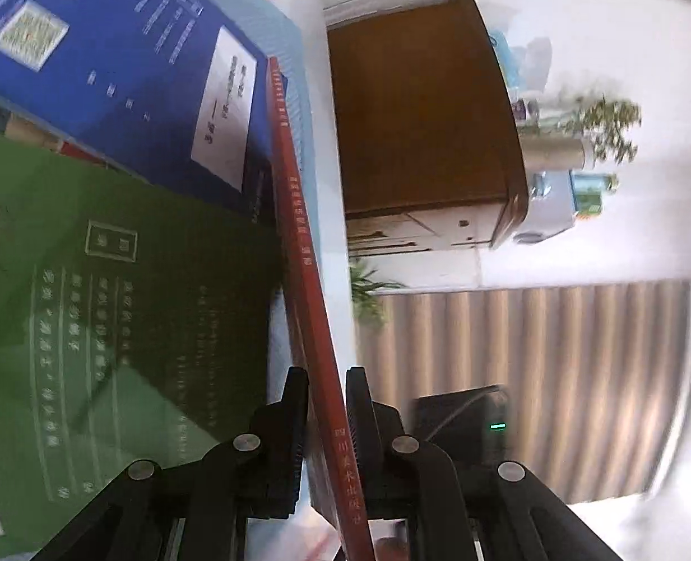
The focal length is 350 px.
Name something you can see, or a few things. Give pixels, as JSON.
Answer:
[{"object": "red book", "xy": [307, 274]}]

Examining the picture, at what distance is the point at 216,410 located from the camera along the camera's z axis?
0.555 ft

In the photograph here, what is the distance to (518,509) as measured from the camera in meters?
0.053

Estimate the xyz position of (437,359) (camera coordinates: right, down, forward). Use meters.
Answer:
(0.484, 0.411, 1.731)

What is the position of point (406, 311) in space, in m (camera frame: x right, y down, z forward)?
(0.318, 0.159, 1.788)

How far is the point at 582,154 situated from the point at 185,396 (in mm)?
731

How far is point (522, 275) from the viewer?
5.134 feet

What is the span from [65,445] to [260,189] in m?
0.188

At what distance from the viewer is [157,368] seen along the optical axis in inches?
5.36

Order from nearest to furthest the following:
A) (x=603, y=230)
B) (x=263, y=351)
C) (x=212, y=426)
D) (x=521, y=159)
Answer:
(x=212, y=426), (x=263, y=351), (x=521, y=159), (x=603, y=230)

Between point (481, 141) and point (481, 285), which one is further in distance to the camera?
point (481, 285)

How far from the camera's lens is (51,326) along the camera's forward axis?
89 millimetres

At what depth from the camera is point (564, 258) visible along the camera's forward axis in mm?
1455

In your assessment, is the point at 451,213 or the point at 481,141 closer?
the point at 481,141

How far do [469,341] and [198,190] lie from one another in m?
1.710

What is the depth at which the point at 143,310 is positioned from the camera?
0.132 m

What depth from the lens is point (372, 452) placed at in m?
0.078

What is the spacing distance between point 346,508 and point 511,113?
1.590 ft
